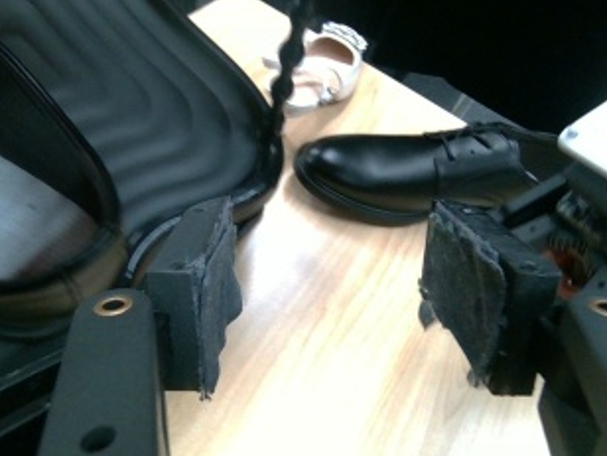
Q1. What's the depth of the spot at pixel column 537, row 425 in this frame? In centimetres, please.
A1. 36 centimetres

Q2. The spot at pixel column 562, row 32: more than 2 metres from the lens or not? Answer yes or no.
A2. No

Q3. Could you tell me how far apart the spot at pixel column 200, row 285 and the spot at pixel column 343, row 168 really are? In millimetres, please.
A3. 329 millimetres

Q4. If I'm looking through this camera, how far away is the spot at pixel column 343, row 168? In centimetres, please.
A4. 39 centimetres

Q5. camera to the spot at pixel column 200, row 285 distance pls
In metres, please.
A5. 0.08 metres

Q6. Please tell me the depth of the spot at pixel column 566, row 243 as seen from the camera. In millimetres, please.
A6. 237 millimetres

